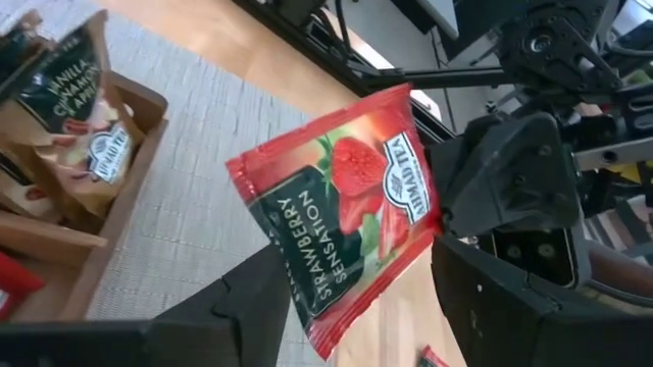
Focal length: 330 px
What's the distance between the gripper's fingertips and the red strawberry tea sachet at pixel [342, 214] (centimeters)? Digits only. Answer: 1.3
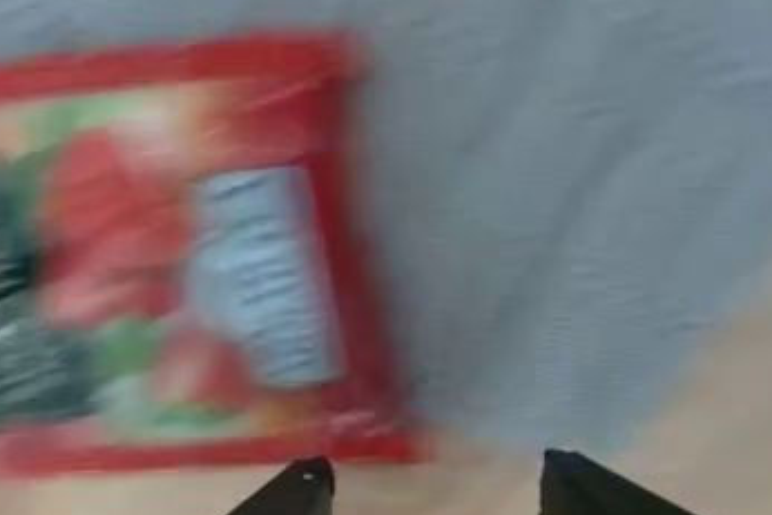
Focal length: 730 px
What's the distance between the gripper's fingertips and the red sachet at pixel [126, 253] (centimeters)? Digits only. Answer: 5.6
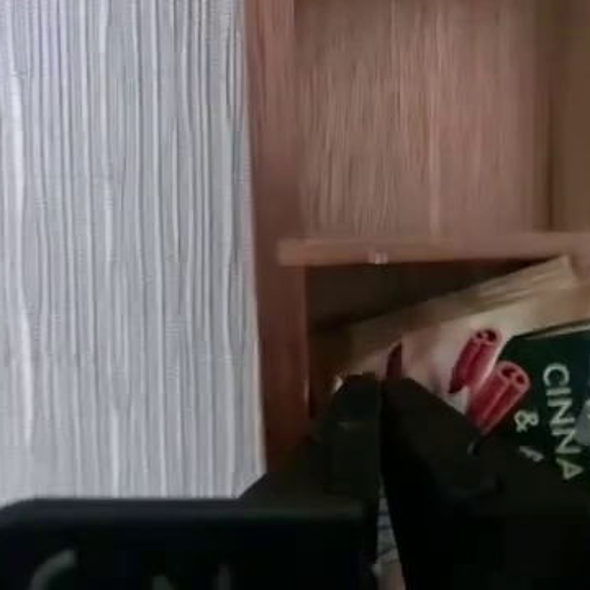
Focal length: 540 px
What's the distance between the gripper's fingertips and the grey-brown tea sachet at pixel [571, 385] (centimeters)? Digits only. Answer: 3.6
